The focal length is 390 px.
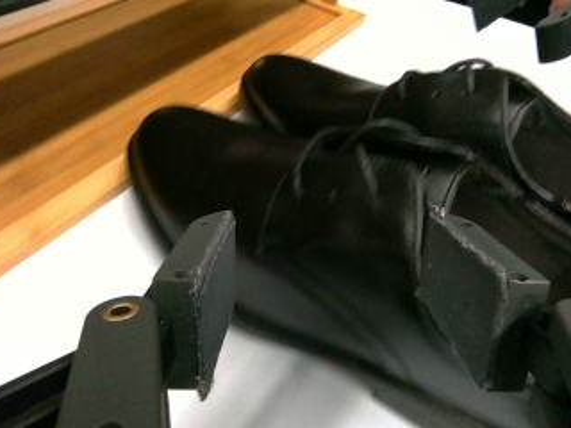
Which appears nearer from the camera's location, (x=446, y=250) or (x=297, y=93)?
(x=446, y=250)

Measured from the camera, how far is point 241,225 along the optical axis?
18.3 centimetres

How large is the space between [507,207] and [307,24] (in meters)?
0.321

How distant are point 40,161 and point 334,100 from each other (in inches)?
8.12

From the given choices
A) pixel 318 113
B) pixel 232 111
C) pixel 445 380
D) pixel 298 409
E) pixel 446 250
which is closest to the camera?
pixel 446 250

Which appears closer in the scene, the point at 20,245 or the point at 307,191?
the point at 307,191

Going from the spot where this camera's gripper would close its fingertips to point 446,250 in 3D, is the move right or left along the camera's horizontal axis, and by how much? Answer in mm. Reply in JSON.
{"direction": "right", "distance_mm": 25}

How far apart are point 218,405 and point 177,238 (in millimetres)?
88

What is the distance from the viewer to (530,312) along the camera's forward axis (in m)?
0.069

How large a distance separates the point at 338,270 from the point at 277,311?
0.147ft

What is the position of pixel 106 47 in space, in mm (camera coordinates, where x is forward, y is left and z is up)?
(362, 166, 155)

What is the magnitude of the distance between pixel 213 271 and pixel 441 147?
0.125m

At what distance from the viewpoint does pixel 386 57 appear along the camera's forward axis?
0.382 metres

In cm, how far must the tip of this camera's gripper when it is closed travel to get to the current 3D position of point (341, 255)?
4.1

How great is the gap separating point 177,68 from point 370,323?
11.49 inches

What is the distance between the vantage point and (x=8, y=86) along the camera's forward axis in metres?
0.319

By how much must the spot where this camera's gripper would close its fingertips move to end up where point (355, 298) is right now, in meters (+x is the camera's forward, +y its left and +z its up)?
(0.039, -0.015, -0.026)

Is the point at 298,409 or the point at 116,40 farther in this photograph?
the point at 116,40

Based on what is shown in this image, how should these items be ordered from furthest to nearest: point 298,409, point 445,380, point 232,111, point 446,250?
point 232,111 > point 298,409 > point 445,380 > point 446,250

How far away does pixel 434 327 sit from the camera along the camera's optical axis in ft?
0.434

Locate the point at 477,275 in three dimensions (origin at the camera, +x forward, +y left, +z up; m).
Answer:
(0.077, -0.039, -0.013)

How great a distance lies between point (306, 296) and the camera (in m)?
0.165

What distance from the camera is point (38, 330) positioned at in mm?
207

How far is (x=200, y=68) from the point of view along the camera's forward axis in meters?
0.350

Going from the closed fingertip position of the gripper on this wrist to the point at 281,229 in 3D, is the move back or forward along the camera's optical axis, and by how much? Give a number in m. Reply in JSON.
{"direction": "forward", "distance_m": 0.057}

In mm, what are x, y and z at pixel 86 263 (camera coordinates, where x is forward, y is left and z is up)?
(231, 117, -29)

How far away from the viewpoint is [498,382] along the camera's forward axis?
0.073 metres
